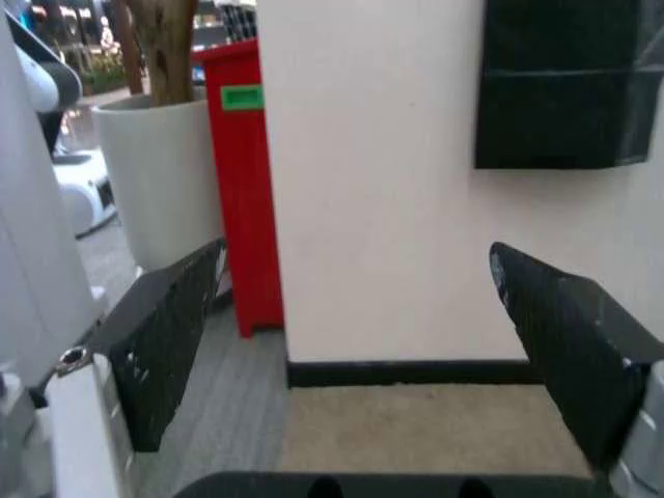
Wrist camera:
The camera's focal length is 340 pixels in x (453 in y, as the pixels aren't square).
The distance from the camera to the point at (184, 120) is 82.9 centimetres.
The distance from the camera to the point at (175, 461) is 69.3 centimetres.
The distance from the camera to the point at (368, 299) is 75.9 centimetres.
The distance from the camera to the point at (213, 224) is 94.9 centimetres.
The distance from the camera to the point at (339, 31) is 58.5 centimetres.
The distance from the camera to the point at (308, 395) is 81.8 centimetres.
